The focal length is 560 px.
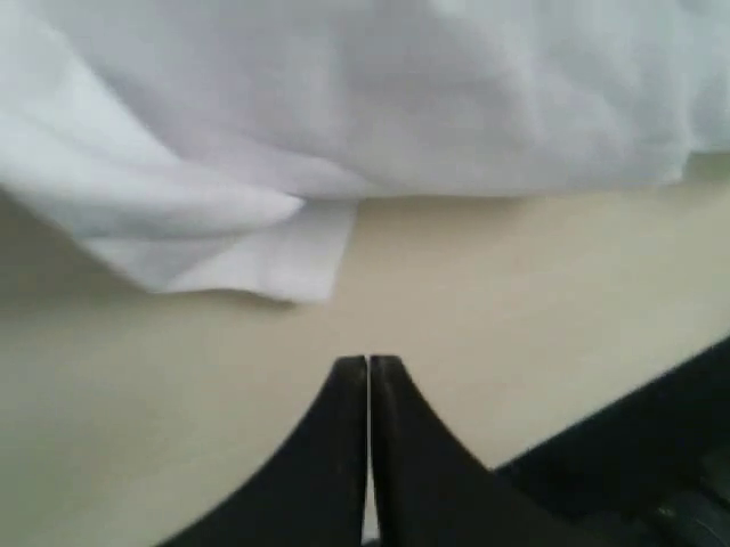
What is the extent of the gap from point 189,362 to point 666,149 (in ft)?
0.527

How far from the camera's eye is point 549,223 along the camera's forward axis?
181mm

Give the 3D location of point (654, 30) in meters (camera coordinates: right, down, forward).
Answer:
(0.080, -0.060, 0.156)

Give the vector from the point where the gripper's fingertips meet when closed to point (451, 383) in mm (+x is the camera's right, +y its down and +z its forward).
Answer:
(30, 17, 81)

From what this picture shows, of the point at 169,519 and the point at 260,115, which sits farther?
the point at 169,519

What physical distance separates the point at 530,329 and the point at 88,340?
0.145 m

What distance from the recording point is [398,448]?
0.264 feet

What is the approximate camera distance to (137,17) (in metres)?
0.135

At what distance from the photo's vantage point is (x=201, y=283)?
163mm

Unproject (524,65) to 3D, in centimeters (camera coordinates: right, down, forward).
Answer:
(4.3, -4.8, 14.9)

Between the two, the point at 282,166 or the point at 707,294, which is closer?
the point at 282,166

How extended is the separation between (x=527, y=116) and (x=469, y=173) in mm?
22

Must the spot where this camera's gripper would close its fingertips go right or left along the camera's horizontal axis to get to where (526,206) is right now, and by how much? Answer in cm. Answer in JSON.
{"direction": "right", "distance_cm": 5.0}

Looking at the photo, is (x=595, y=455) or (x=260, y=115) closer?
(x=260, y=115)

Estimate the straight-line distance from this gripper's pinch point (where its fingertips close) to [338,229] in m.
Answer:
0.062

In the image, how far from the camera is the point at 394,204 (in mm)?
170

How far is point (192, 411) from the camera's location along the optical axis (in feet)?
0.620

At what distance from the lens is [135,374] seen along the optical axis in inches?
7.05

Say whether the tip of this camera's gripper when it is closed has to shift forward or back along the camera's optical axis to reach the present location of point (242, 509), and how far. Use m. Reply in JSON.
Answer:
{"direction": "back", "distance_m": 0.054}

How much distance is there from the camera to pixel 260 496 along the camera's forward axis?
0.069 m

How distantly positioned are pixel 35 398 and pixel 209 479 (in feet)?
0.210

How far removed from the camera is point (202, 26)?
139 millimetres

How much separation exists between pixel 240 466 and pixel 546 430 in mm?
116

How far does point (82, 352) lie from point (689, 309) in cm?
20.7

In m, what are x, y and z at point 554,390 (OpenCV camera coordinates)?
(0.072, 0.053, 0.211)
